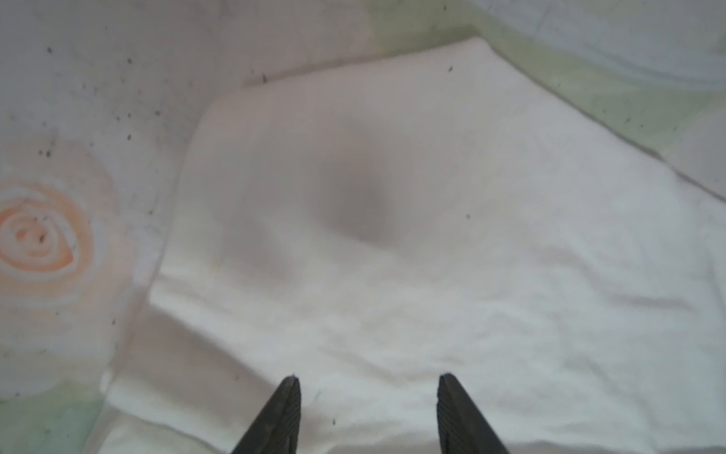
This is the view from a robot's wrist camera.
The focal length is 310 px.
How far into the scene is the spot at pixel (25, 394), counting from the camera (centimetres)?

It's roughly 12.3 centimetres from the lens.

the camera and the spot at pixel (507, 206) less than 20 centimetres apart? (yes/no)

Yes.

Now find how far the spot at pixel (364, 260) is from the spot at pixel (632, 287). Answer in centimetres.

14.0 centimetres or so.

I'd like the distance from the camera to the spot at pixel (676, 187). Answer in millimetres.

Maybe 148 millimetres.

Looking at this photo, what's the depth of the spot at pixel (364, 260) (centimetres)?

The camera is 13.2 centimetres from the spot at pixel (364, 260).

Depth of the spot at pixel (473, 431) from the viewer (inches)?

2.8 inches, roughly.

